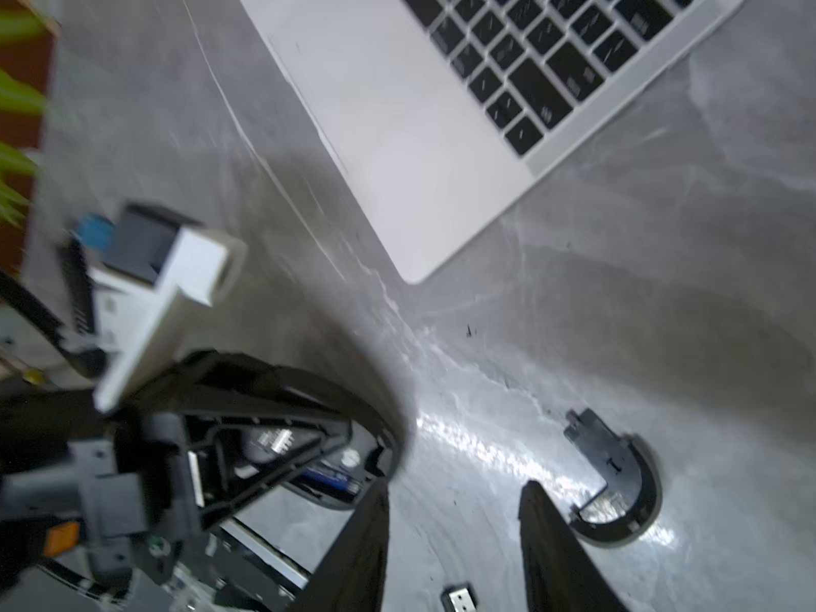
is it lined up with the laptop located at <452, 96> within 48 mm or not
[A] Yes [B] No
[B] No
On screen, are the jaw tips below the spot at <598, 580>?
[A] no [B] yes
[A] no
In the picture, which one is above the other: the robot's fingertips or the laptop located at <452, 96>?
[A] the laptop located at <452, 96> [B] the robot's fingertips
[A] the laptop located at <452, 96>
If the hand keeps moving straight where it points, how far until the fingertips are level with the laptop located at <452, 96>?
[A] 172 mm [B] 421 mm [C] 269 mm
[A] 172 mm
